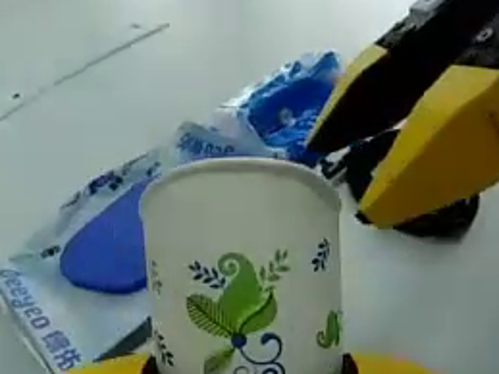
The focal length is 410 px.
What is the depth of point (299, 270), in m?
0.10
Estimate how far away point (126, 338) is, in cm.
21.5
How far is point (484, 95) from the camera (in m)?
0.08
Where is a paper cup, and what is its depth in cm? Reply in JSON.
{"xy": [241, 230], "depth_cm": 9.8}
